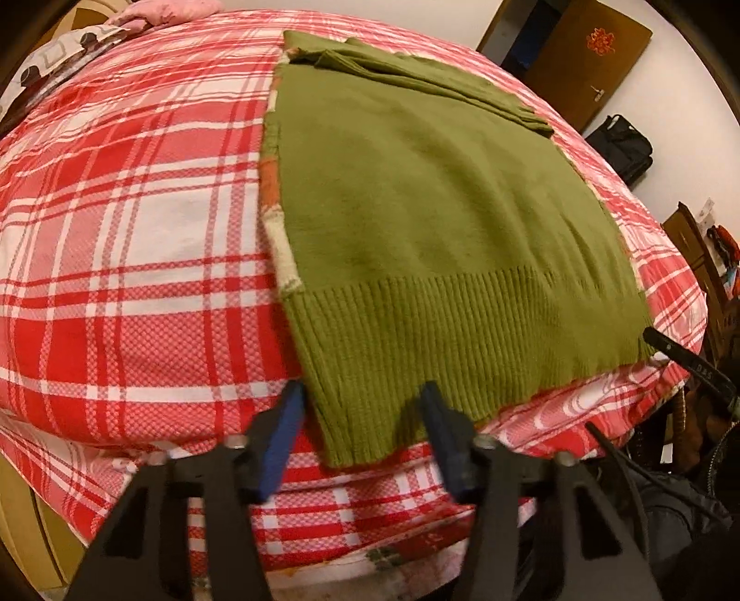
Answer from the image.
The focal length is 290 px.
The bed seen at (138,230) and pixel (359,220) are 11.3 cm apart.
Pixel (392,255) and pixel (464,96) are 29.8 cm apart.
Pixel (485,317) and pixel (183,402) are 14.7 cm apart.
